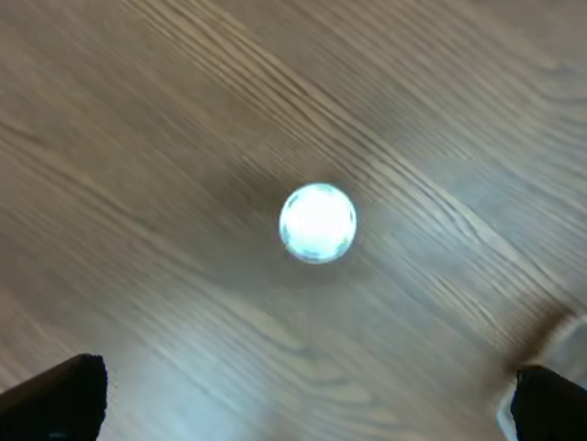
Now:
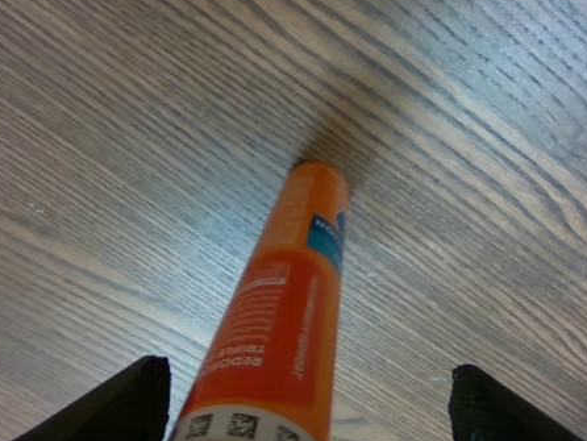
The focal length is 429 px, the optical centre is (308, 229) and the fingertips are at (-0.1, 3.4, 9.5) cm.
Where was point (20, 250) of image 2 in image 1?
[132, 242]
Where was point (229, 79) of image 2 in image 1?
[283, 143]
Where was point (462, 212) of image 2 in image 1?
[403, 220]
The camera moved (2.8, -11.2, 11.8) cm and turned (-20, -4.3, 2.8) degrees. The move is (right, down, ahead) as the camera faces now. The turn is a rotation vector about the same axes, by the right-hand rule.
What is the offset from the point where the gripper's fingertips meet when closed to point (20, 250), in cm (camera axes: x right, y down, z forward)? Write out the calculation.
In image 1: (132, 242)
Lens distortion: small
With the camera's turn undone = (132, 242) rotated by (20, 4.3, -2.8) degrees = (159, 98)
Parallax in y = 98 - 250 = -152 px
Pixels from centre = 98 - 229 = -131 px
Depth = (focal length * move down - pixels from centre * move ahead) / parallax = (429 * (-11.2) - (-131) * 11.8) / (-152) = (-4804.8 - (-1545.8)) / (-152) = -3259 / (-152) = 21.4 cm
Right of the camera: about -14.6 cm
Down from the camera: about 1.1 cm
Offset = (right, down, depth) - fingertips = (-14.6, 1.1, 21.4) - (-0.1, 3.4, 9.5) = (-14.5, -2.3, 11.9) cm
Would the fingertips close on that exact spot? no
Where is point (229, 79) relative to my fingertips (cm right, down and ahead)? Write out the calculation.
In image 1: (283, 143)
Lens distortion: small
With the camera's turn undone = (283, 143) rotated by (20, 4.3, -2.8) degrees = (305, -31)
Parallax in y = -31 - 79 = -110 px
Pixels from centre = -31 - 229 = -260 px
Depth = (focal length * move down - pixels from centre * move ahead) / parallax = (429 * (-11.2) - (-260) * 11.8) / (-110) = (-4804.8 - (-3068)) / (-110) = -1736.8 / (-110) = 15.8 cm
Right of the camera = (x - centre x) * depth / focal length = (229 - 308) * 15.8 / 429 = -2.9 cm
Down from the camera = (y - centre y) * depth / focal length = (79 - 229) * 15.8 / 429 = -5.5 cm
Offset = (right, down, depth) - fingertips = (-2.9, -5.5, 15.8) - (-0.1, 3.4, 9.5) = (-2.8, -8.9, 6.3) cm
Would the fingertips close on that exact spot? no
